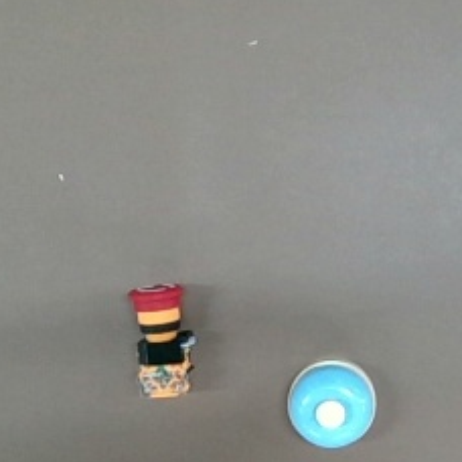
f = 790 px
> With the gripper camera fixed, should the round shiny blue bell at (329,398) be shifted right or left to centre it horizontally?
Left.
> Is the round shiny blue bell thinner than 5 cm across?
No.
